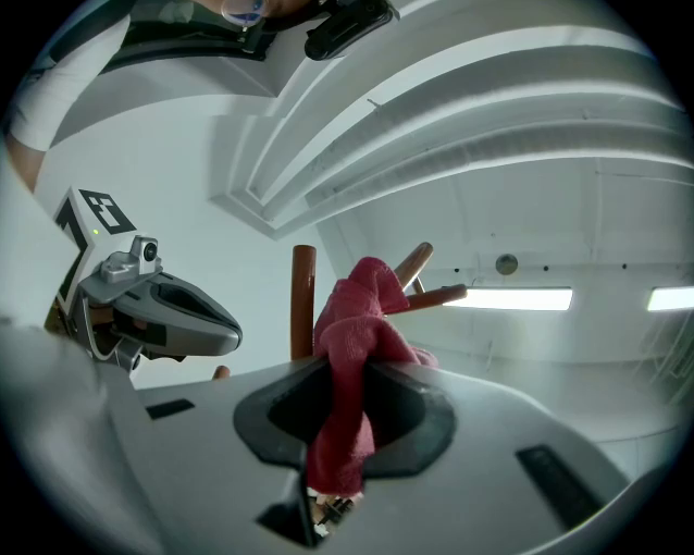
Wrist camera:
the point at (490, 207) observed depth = 1.1 metres.
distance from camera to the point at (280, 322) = 1.3 metres.
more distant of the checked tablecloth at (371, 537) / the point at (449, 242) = Not in this picture.
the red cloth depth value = 0.1 metres.
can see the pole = Yes.
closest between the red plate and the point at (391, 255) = Can't see any red plate.
